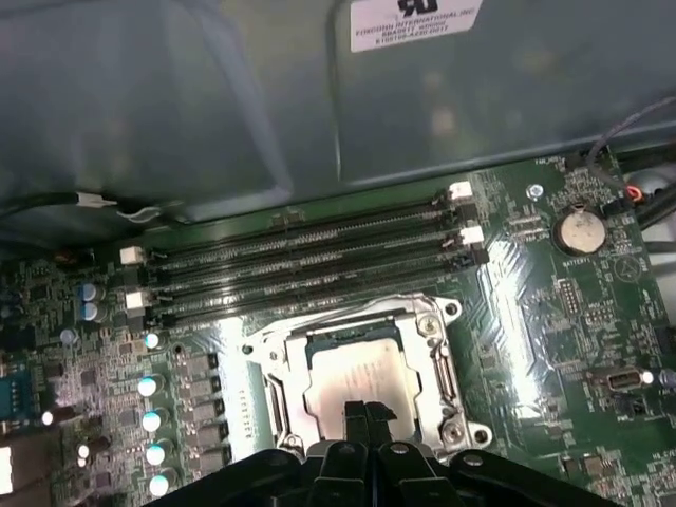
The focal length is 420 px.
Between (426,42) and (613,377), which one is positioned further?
(613,377)

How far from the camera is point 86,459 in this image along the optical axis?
0.598 feet

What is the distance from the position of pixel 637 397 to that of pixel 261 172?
188 mm

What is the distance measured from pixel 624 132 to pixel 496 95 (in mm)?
100

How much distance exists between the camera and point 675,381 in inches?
7.17

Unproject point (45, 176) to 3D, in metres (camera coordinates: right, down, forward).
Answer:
(-0.097, -0.027, 0.139)

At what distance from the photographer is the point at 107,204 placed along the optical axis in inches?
6.43

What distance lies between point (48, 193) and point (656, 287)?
0.26 metres

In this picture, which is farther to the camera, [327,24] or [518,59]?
[518,59]

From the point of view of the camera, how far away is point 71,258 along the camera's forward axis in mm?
189

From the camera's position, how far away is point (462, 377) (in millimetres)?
187

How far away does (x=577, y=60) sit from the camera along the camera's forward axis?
12.6 cm

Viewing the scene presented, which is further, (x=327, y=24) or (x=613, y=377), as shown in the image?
(x=613, y=377)

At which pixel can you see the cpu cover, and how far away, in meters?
[438, 364], 0.182 meters

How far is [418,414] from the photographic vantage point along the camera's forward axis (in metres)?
0.18

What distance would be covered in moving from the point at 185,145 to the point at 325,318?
0.09m

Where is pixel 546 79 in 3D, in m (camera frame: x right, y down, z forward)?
(0.068, -0.058, 0.134)

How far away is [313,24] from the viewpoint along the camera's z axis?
90 mm
